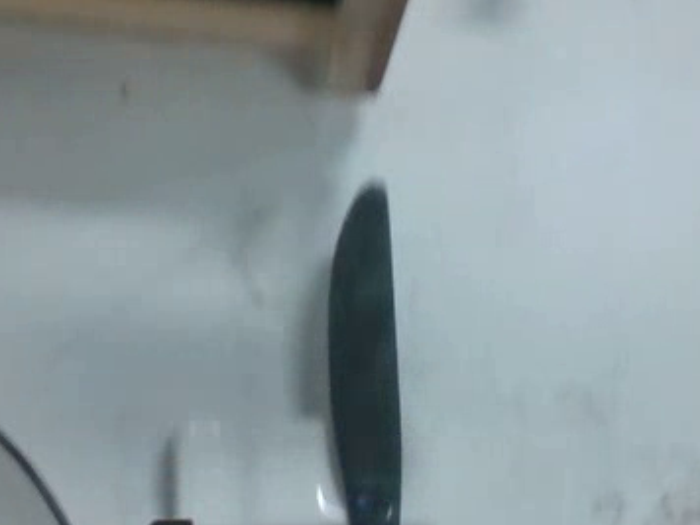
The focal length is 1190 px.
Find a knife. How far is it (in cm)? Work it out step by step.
Position in the image: (362, 372)
Endpoints: (340, 467), (399, 465)
Apparent size = √((399 − 340)² + (467 − 465)²) = 59 px
True size ≈ 1.5 cm
Depth = focal length × true size ÷ apparent size = 1190 × 1.5 ÷ 59 = 30.3 cm
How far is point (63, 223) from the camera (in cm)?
33.9
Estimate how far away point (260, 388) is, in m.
0.33
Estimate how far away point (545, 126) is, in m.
0.35
